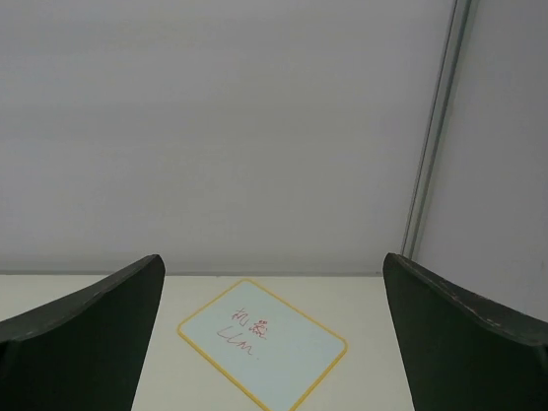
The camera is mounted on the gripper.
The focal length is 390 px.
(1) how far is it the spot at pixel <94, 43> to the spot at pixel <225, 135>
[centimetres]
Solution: about 28.6cm
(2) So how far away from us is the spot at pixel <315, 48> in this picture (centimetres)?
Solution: about 70.0cm
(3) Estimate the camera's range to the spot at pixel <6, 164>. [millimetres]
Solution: about 832mm
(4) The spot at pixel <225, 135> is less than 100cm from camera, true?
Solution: yes
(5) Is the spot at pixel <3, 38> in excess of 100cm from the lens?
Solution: no
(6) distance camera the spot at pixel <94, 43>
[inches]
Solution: about 27.7in
